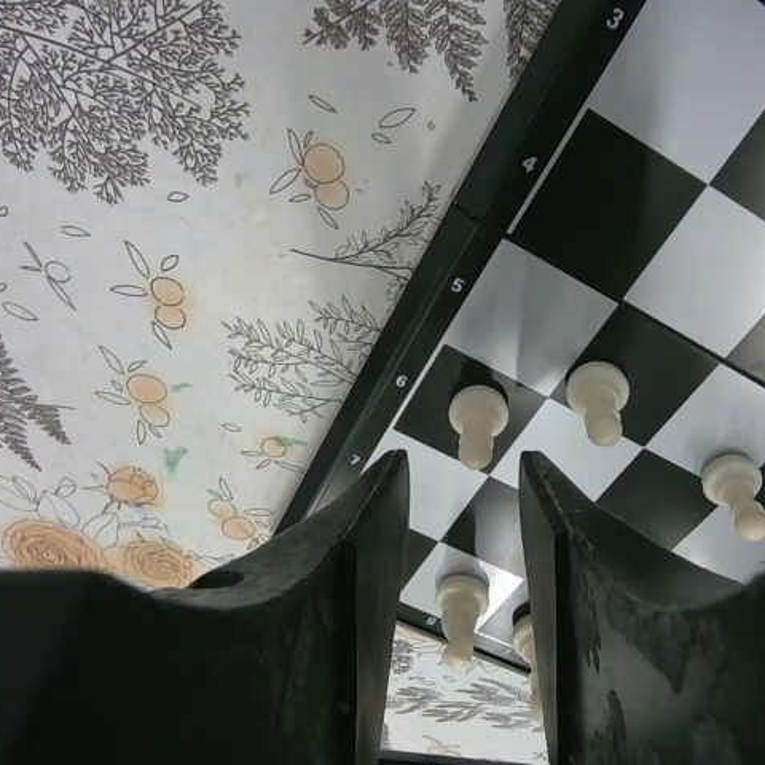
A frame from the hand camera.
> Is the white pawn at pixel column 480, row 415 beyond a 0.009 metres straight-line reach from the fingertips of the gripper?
yes
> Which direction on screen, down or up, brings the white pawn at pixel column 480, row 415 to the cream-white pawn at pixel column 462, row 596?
down
